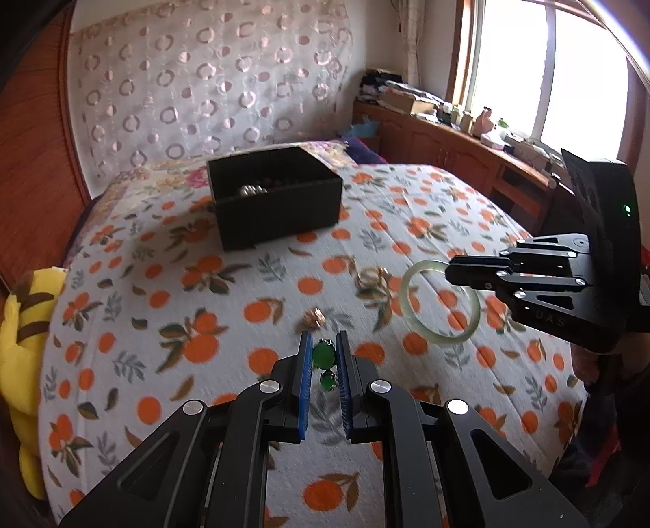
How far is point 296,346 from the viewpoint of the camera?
0.170 meters

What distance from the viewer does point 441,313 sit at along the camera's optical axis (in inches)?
7.80

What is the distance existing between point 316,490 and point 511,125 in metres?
2.089

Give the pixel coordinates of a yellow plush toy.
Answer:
[23, 325]

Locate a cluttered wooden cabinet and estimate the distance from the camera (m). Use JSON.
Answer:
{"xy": [447, 143], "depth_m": 1.251}

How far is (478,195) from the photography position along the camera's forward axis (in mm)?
396

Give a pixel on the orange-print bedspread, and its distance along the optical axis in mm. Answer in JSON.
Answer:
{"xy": [204, 325], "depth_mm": 175}

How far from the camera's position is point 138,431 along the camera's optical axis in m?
0.107

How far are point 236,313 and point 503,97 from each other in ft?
7.001

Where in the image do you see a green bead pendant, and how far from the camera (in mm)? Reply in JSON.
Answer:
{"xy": [323, 356], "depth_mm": 116}

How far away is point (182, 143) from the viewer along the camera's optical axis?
1565 mm

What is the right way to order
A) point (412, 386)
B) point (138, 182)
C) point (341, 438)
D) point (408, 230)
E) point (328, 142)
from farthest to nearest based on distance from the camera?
point (328, 142) → point (138, 182) → point (408, 230) → point (412, 386) → point (341, 438)

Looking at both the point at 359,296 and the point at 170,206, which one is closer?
the point at 359,296

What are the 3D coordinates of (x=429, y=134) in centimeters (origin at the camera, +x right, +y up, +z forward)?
(69.2, 94.1, 135.9)

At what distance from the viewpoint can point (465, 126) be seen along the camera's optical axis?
1.314 metres

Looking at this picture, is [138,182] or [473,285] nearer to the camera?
[473,285]

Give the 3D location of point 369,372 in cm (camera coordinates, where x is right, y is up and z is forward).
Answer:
(1.7, -3.6, 8.8)

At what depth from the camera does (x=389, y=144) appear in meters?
1.729

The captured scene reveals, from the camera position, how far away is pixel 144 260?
21.9cm

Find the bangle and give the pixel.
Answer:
[403,298]

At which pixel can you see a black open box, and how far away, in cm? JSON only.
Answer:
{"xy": [277, 195], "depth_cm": 21.4}

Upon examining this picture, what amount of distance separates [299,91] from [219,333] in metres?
2.177

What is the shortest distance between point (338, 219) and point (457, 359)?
18.5 cm
